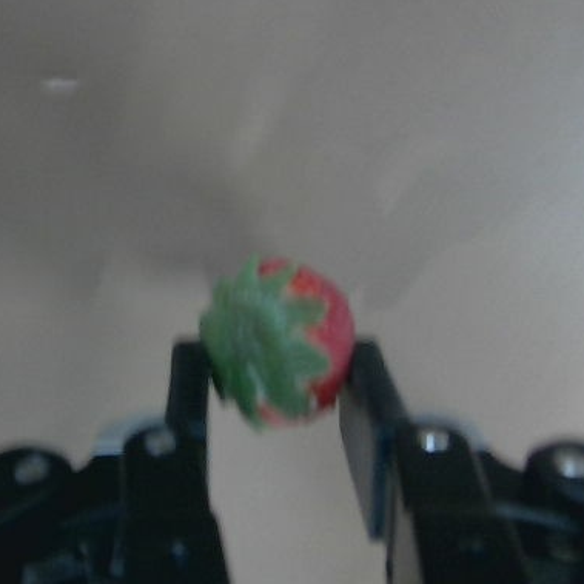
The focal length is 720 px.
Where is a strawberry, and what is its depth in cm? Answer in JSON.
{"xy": [276, 328], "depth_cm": 13.7}
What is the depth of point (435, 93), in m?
0.14
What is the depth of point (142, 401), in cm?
18.3
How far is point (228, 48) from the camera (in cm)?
13.3
